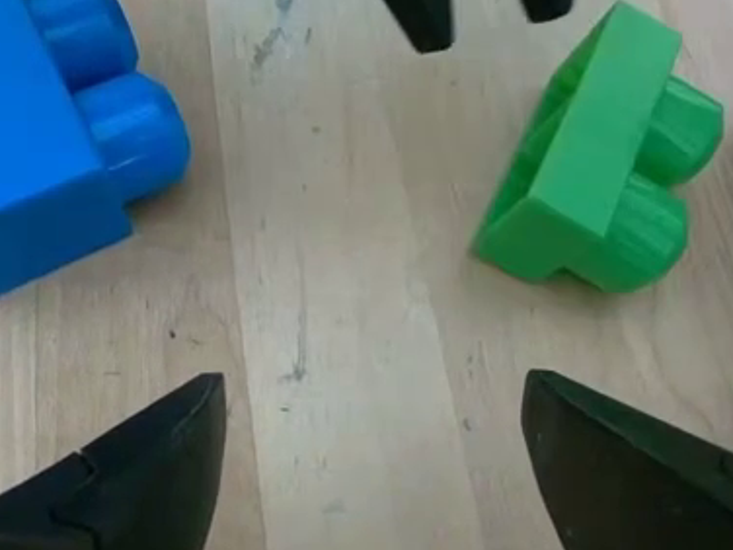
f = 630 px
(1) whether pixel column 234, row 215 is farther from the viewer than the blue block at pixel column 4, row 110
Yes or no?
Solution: yes
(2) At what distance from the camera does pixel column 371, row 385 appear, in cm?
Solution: Looks like 14.9 cm.
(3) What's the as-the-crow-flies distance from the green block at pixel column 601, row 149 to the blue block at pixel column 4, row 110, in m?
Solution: About 0.130 m.
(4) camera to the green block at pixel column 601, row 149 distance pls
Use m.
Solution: The camera is 0.146 m from the green block at pixel column 601, row 149.
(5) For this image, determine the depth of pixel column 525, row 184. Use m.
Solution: It's about 0.148 m away.
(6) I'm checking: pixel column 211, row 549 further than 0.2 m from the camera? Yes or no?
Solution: no
